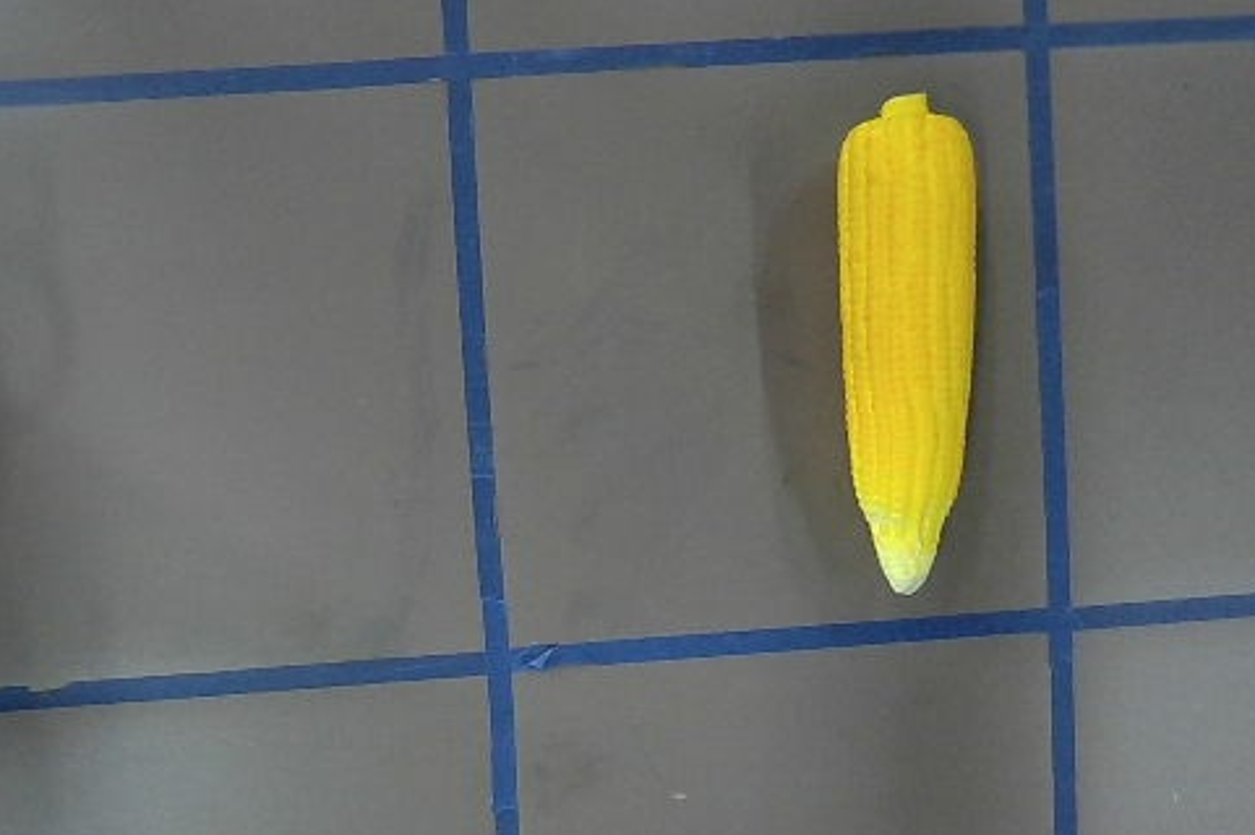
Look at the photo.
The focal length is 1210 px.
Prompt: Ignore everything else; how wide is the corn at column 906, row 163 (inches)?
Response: 1.8 in

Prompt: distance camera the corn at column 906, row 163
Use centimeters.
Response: 44.4 cm

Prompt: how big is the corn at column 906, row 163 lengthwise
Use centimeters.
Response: 18.9 cm

